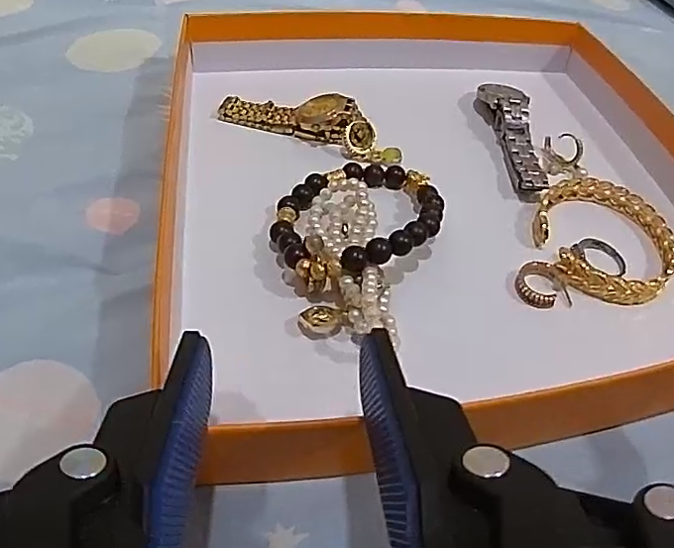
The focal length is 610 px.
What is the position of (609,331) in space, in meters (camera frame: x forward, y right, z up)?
(0.189, 0.090, -0.021)

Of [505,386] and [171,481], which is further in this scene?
[505,386]

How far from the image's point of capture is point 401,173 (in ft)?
0.739

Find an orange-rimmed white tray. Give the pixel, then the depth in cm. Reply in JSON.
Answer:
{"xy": [492, 410], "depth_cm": 13.5}

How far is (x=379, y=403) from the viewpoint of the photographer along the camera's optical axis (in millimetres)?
102

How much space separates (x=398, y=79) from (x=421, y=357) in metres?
0.162

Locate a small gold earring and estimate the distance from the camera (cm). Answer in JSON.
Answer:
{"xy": [541, 286], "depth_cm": 20.1}

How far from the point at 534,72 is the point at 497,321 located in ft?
0.597

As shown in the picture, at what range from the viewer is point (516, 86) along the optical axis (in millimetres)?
295

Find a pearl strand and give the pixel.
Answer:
(373, 289)

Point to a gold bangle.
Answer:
[630, 240]

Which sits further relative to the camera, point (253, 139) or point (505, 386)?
point (253, 139)

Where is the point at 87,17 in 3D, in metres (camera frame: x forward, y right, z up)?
(0.307, -0.143, 0.145)

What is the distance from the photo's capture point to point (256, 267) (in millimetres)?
196

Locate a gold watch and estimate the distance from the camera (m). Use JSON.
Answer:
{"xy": [298, 116], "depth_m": 0.244}

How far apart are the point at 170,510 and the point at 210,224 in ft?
0.455

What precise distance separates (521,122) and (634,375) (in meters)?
0.145

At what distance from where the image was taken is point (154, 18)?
0.312 meters

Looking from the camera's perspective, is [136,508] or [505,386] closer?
[136,508]

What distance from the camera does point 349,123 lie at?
242 millimetres

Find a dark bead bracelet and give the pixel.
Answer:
(363, 212)

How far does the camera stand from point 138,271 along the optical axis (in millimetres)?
189

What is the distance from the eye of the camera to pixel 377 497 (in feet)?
0.484
